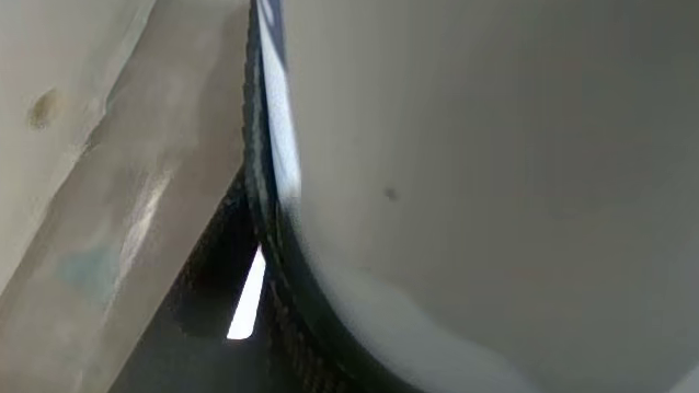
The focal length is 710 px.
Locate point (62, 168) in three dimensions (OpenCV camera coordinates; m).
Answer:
(-0.134, -0.014, 0.337)

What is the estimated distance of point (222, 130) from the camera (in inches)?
13.40

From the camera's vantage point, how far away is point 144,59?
348 mm

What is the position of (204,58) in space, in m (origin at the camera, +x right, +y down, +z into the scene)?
(-0.070, -0.068, 0.346)

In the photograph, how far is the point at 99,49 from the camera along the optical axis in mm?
333

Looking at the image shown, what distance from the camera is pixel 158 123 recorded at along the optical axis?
0.344 metres

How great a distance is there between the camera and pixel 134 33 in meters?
0.349

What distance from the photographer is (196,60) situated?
1.137 feet

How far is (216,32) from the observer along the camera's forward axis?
0.348 metres

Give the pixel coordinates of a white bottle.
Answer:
[602, 51]

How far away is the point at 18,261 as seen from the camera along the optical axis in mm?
334
